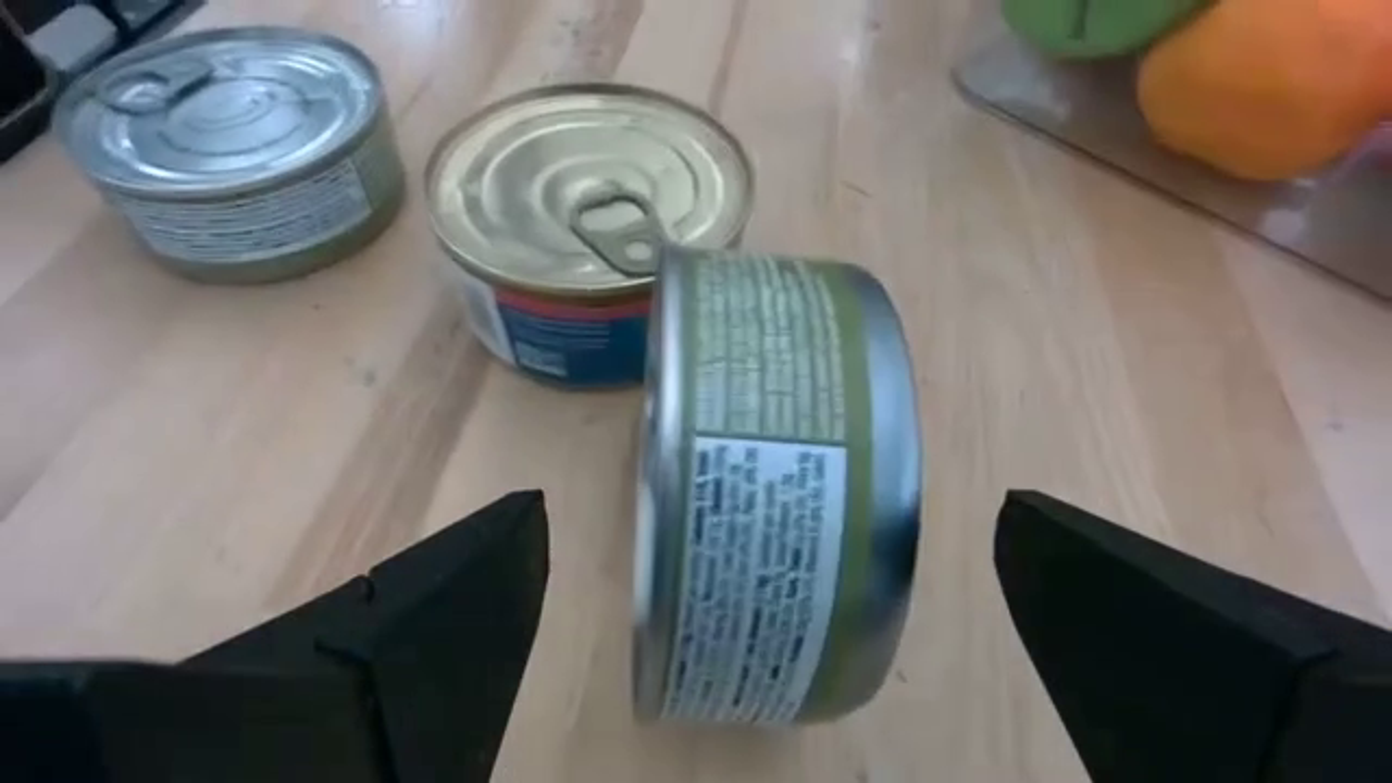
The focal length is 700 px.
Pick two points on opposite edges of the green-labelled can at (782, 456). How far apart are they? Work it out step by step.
True size ≈ 7.5 cm
Opposite edges: (766, 723), (794, 259)
Apparent size = √((794 - 766)² + (723 - 259)²) = 465 px
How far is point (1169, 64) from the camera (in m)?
0.244
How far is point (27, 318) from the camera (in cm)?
19.8
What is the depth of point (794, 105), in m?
0.293
